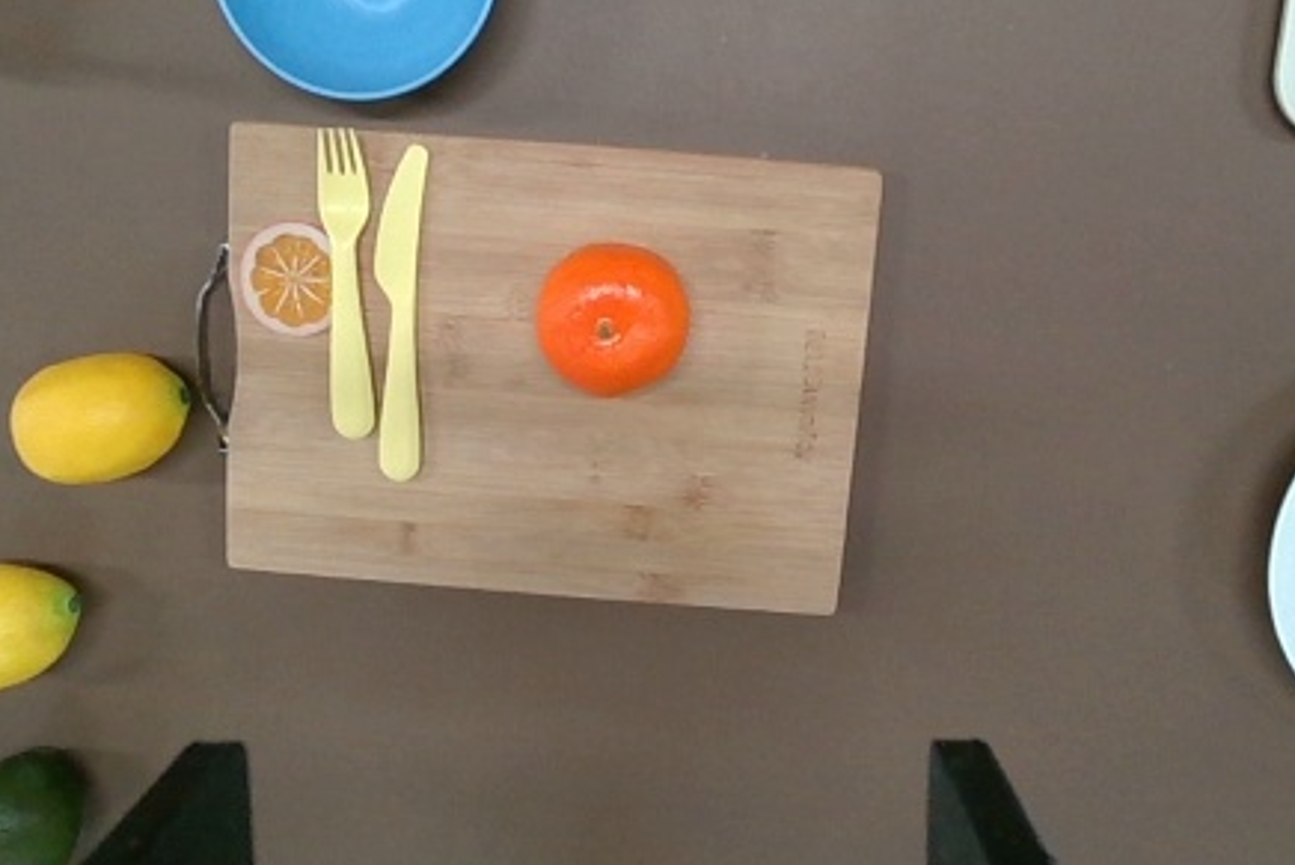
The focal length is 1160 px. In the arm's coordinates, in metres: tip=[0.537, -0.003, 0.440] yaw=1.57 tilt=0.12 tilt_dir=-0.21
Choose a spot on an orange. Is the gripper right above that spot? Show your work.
Orange: pixel (613, 301)
Going straight down, the gripper lands at: (664, 295)
Offset right in the image ~ -0.023 m
Offset up in the image ~ -0.001 m
Image right, in the arm's axes = (cos(yaw), sin(yaw)) = (cos(1.57), sin(1.57)) = (0.001, 1.000)
Image up, in the arm's axes = (-sin(yaw), cos(yaw)) = (-1.000, 0.001)
Move = offset right * image right + offset up * image up = -0.023 * (0.001, 1.000) + (-0.001) * (-1.000, 0.001) = (0.001, -0.023) m
New position = tip + move = (0.537, -0.003) + (0.001, -0.023) = (0.538, -0.026) m
Length of the move = sqrt(0.001**2 + (-0.023)**2) = 0.023 m
Lined up (within 0.02 m)? 0.023 >= 0.02, so no
